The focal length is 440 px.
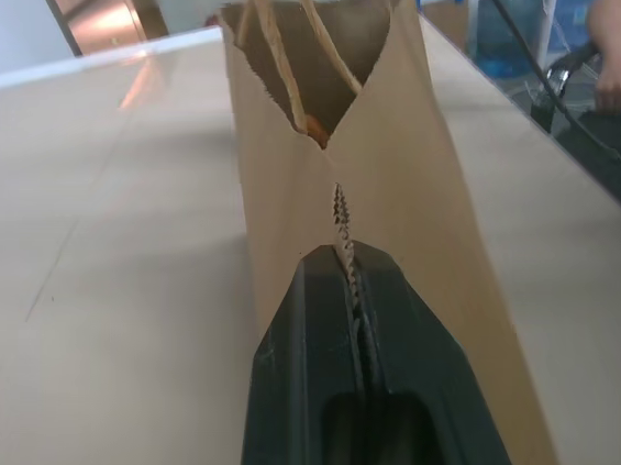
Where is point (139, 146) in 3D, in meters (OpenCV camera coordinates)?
(-0.160, -0.080, 0.403)

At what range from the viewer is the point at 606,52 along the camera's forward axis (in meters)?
0.803

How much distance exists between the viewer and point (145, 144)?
1.326 ft

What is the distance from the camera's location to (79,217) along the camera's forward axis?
1.085ft

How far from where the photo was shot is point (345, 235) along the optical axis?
8.2 cm

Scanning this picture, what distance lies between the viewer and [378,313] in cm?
6.6

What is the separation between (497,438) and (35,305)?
0.287m

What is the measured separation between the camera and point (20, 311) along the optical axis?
0.859 feet

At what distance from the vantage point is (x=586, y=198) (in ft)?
0.770

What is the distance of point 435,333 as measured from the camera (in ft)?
0.211

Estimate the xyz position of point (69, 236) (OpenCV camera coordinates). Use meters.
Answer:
(-0.176, 0.003, 0.312)

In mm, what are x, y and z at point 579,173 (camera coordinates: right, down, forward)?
(155, -34, 253)

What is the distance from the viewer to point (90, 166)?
1.301 feet
